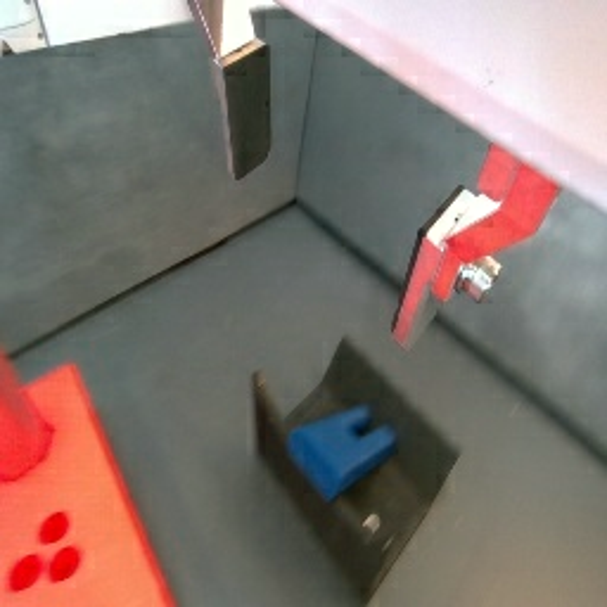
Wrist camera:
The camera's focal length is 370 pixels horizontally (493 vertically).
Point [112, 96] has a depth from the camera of 16.2 in.
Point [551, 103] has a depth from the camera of 2.4 in.
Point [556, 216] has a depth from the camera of 14.3 in.
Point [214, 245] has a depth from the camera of 18.4 in.
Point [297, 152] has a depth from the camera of 21.1 in.
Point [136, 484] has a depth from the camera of 11.5 in.
